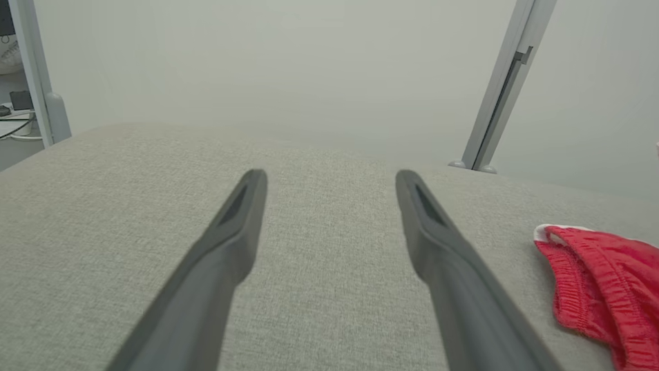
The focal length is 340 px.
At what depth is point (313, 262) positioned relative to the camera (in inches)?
10.80

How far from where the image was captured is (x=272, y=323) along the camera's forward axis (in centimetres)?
22.9

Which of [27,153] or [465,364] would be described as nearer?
[465,364]

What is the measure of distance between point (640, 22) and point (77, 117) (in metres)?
1.262

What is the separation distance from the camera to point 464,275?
0.070 m

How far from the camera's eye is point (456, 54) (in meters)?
0.640

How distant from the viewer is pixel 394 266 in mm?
278

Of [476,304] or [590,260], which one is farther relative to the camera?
[590,260]

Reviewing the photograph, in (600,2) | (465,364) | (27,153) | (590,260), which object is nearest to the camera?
(465,364)

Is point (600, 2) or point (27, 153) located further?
point (27, 153)

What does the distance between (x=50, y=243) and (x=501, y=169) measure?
78.6 centimetres

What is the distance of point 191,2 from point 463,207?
25.97 inches

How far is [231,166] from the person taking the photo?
0.388 m

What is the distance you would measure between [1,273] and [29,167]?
178 mm

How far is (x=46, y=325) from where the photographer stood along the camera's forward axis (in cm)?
21.2

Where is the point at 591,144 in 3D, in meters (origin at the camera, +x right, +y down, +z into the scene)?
(0.562, -0.088, 0.696)

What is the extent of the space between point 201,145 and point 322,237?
8.97 inches

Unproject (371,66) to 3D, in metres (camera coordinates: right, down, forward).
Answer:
(0.087, -0.245, 0.680)

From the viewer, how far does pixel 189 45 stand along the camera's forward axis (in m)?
0.719

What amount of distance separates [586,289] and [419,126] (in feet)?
1.743

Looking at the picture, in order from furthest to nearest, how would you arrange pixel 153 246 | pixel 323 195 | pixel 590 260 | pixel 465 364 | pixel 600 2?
pixel 600 2
pixel 323 195
pixel 153 246
pixel 590 260
pixel 465 364

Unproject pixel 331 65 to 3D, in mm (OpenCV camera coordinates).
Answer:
(5, -250, 692)

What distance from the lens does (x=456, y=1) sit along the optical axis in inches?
23.29
